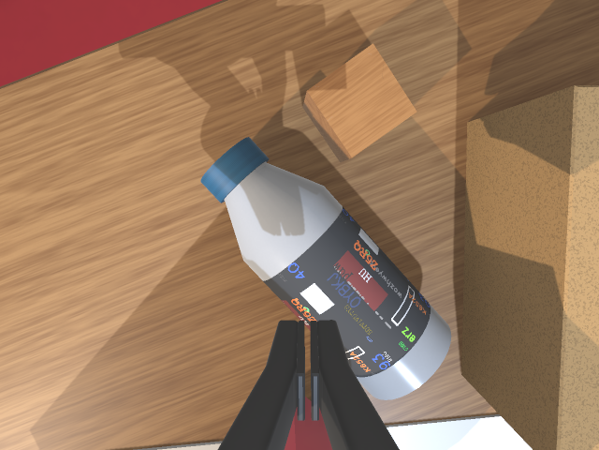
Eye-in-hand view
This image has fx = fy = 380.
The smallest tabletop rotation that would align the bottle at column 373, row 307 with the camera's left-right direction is 48 degrees.
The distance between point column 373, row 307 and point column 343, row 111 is 0.08 m.
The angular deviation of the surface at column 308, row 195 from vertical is 40 degrees.
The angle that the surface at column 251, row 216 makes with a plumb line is 57 degrees.
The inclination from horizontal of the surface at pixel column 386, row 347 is 5 degrees.
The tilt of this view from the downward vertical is 6 degrees.
